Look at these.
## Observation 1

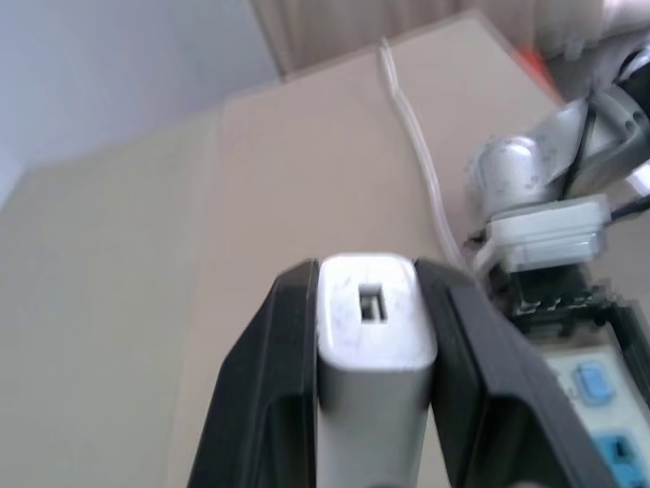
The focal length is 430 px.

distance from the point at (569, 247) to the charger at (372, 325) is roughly 17.0 cm
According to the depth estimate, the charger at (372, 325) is 7.7 cm from the camera.
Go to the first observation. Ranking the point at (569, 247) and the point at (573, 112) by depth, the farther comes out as the point at (573, 112).
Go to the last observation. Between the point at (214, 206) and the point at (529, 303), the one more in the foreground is the point at (529, 303).
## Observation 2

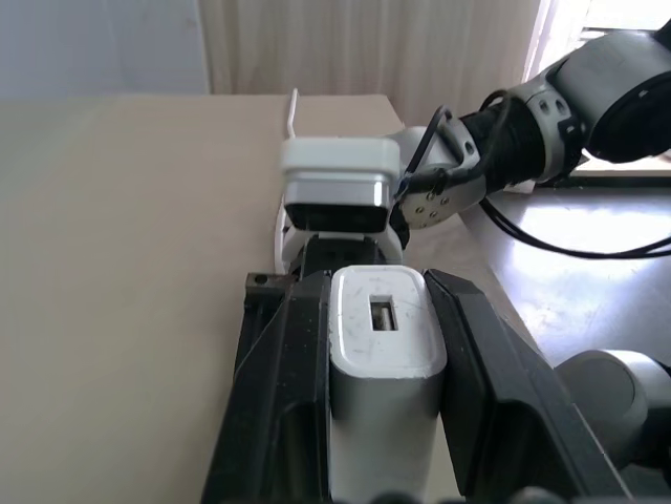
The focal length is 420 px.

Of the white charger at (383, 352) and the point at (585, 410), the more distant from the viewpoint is the point at (585, 410).
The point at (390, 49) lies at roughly 141.3 cm from the camera.
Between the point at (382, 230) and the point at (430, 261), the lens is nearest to the point at (382, 230).
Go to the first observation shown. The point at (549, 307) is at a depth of 22.8 cm.
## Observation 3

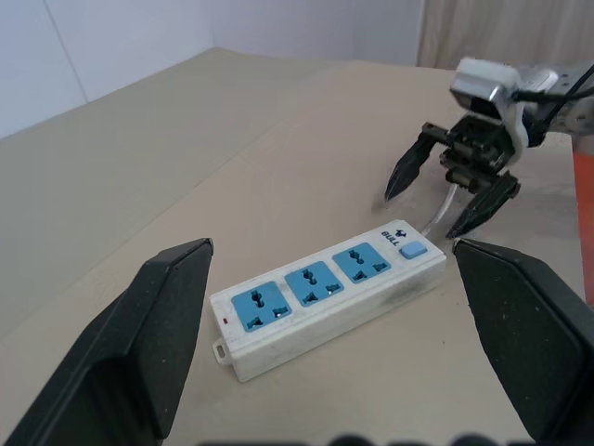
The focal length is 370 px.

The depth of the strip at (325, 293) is 25.7 cm.
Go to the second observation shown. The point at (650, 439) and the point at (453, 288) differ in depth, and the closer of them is the point at (453, 288).
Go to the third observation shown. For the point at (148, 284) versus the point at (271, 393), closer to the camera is the point at (148, 284).
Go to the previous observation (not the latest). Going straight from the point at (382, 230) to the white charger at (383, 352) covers 11.9 cm.
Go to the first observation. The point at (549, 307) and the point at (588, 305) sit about 2.2 cm from each other.
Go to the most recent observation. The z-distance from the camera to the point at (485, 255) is 8.6 cm.
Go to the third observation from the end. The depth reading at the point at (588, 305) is 22.9 cm.
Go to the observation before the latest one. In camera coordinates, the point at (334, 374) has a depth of 7.4 cm.
